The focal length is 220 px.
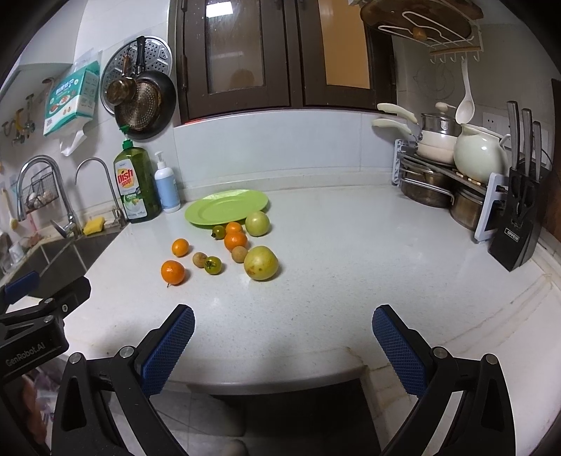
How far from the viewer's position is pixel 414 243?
379 millimetres

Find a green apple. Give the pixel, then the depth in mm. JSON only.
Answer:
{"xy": [257, 223], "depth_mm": 418}

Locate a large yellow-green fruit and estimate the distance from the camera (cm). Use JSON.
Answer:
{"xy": [260, 263], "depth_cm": 30.1}

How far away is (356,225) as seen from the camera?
45.3cm

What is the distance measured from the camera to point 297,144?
0.62 meters

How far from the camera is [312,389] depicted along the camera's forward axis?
19.8 cm

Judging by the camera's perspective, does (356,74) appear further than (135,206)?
Yes

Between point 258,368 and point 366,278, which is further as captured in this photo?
point 366,278

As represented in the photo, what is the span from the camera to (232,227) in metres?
0.42

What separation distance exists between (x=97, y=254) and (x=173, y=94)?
1.689 feet

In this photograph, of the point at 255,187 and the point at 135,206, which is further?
the point at 255,187

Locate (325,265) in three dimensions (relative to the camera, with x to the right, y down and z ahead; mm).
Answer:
(68, 40, 346)

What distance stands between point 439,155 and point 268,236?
519 millimetres

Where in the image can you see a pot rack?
(445, 175)

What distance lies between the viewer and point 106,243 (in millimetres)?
506

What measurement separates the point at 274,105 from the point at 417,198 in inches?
21.04

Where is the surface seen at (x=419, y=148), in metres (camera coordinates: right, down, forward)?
(0.409, -0.278, 0.512)

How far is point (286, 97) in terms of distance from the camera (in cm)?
58.8

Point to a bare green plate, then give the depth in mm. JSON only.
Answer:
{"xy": [226, 207], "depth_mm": 566}

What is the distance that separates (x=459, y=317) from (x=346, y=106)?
0.69 metres

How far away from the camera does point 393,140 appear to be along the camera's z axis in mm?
623

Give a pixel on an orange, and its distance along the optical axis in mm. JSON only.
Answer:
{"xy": [173, 272], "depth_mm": 304}
